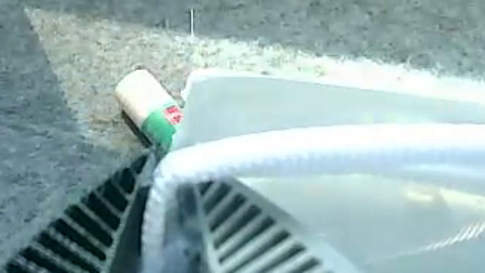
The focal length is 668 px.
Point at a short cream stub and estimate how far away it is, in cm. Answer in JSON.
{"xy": [143, 104], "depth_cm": 30.2}
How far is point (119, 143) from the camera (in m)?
0.300
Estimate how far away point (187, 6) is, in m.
0.337
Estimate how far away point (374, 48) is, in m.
0.321
